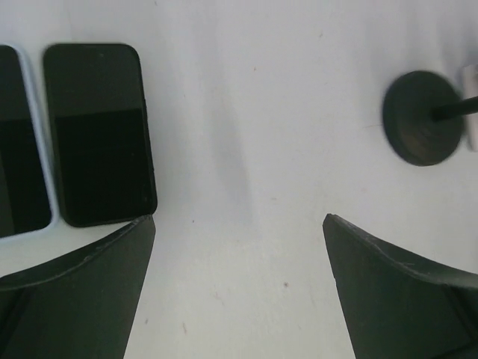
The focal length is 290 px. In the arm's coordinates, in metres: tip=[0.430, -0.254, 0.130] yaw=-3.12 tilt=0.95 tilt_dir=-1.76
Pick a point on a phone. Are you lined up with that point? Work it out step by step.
Phone: pixel (93, 81)
Going straight down, the gripper lands at: (202, 207)
Gap right in the image ≈ -0.091 m
Gap up in the image ≈ 0.105 m
Image right, in the arm's axes = (cos(yaw), sin(yaw)) = (cos(-3.12), sin(-3.12)) = (-1.000, -0.022)
Image up, in the arm's axes = (-sin(yaw), cos(yaw)) = (0.022, -1.000)
Move = gap right · image right + gap up · image up = -0.091 · (-1.000, -0.022) + 0.105 · (0.022, -1.000) = (0.093, -0.103) m
Target = tip + move = (0.430, -0.254) + (0.093, -0.103) = (0.523, -0.357) m
Distance to move = √(0.093² + (-0.103)²) = 0.139 m
Lined up (within 0.02 m)? 0.139 ≥ 0.02, so no
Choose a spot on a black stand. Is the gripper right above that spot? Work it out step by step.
Black stand: pixel (423, 108)
Going straight down, the gripper lands at: (202, 207)
Gap right in the image ≈ 0.245 m
Gap up in the image ≈ 0.105 m
Image right, in the arm's axes = (cos(yaw), sin(yaw)) = (cos(-3.12), sin(-3.12)) = (-1.000, -0.022)
Image up, in the arm's axes = (-sin(yaw), cos(yaw)) = (0.022, -1.000)
Move = gap right · image right + gap up · image up = 0.245 · (-1.000, -0.022) + 0.105 · (0.022, -1.000) = (-0.243, -0.110) m
Target = tip + move = (0.430, -0.254) + (-0.243, -0.110) = (0.187, -0.364) m
Distance to move = √((-0.243)² + (-0.110)²) = 0.267 m
Lined up (within 0.02 m)? 0.267 ≥ 0.02, so no
